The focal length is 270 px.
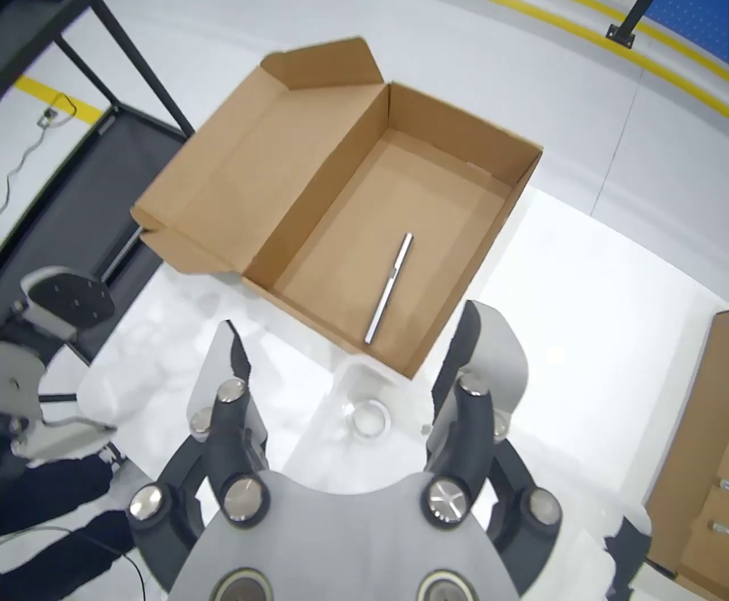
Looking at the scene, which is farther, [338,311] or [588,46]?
[588,46]

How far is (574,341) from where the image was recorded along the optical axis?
1.077 ft

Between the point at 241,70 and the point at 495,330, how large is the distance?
165.6 cm

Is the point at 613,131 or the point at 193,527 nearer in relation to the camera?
the point at 193,527

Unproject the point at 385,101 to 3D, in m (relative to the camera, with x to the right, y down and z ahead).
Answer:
(0.040, -0.271, 0.370)

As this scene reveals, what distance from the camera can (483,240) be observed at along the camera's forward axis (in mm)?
347

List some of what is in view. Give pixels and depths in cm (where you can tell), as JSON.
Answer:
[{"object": "metal rod", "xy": [390, 283], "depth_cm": 34.0}, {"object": "metal ring", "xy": [369, 419]}]

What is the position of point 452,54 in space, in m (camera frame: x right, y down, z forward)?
(0.462, -1.160, 1.234)

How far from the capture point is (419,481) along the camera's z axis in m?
0.06

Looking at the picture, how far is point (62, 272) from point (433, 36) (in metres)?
1.77

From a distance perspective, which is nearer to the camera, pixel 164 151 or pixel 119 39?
pixel 119 39

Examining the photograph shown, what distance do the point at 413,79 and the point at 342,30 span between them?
1.565 feet

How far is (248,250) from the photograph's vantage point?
308 millimetres

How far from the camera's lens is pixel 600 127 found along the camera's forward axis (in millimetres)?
1088

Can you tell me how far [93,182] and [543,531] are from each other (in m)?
0.96

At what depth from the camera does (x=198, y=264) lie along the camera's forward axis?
0.956 ft

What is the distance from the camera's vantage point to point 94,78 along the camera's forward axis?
758mm

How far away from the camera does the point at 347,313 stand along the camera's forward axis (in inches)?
13.63
